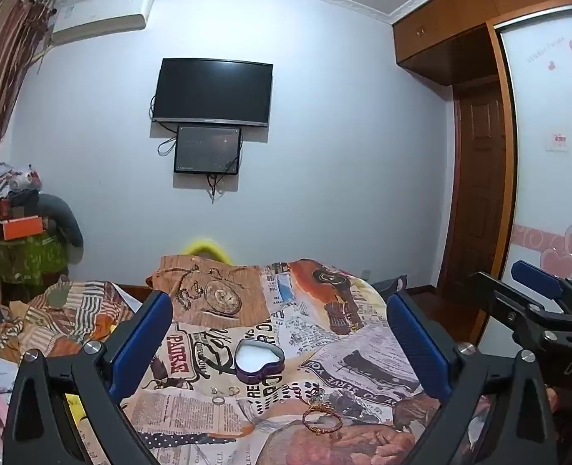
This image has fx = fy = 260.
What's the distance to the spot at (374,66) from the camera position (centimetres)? 164.8cm
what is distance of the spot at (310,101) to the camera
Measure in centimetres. 158.8cm
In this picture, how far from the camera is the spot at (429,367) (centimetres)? 7.2cm
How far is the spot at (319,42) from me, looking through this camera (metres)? 1.503m
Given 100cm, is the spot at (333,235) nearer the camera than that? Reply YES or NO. NO
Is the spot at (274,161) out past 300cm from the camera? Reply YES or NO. NO
